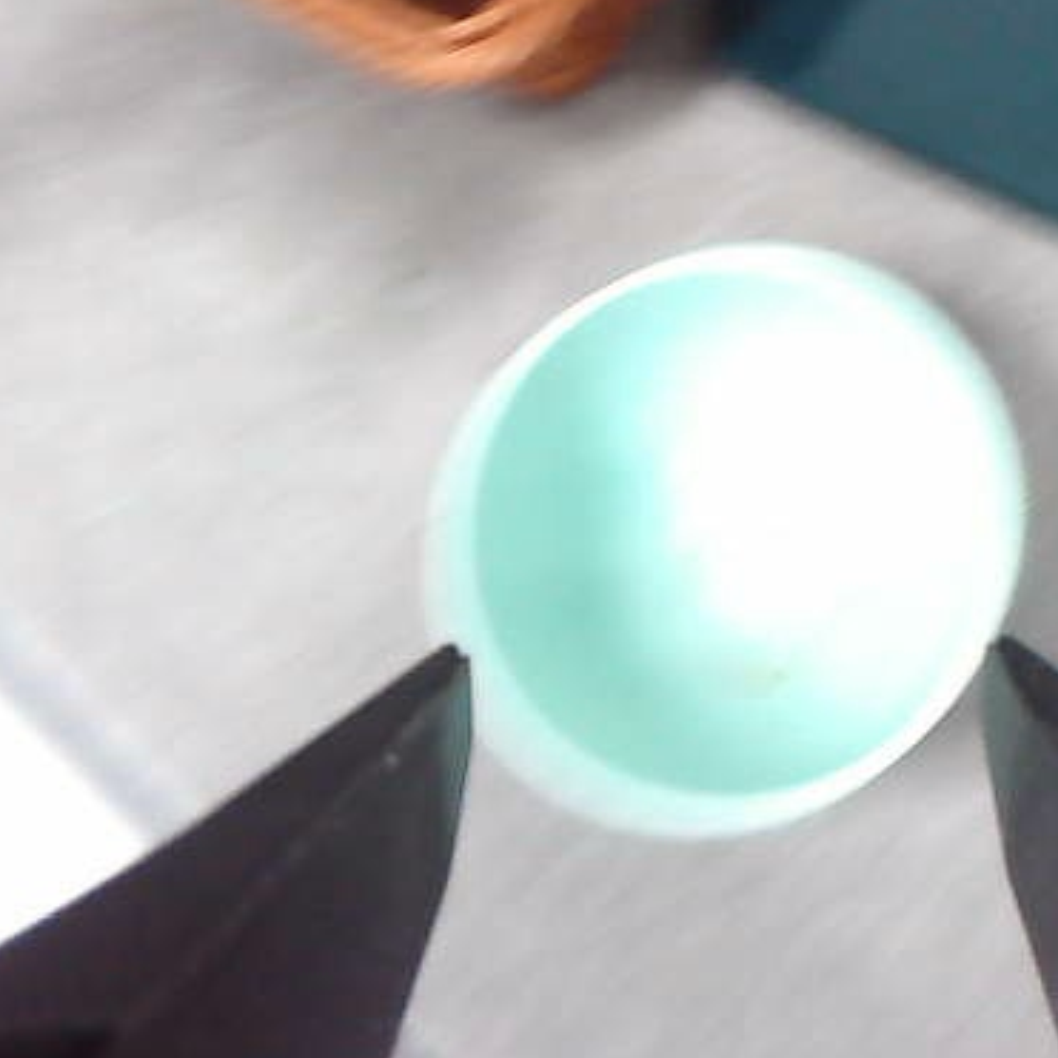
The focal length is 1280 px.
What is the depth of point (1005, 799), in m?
0.111
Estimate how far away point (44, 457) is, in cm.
38.9
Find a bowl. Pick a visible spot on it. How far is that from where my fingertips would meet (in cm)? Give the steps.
Where the fingertips would meet: at (731, 684), depth ≈ 12.3 cm
Bowl: at (720, 577), depth ≈ 31.6 cm
Forward = object depth − fingertip depth = 31.6 − 12.3 = 19.3 cm
Right of the fingertips ≈ -0.1 cm
Down from the fingertips ≈ 2.0 cm
Distance = √(forward² + right² + down²) = √(19.3² + (-0.1)² + 2.0²) = 19.4 cm
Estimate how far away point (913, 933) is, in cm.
27.4
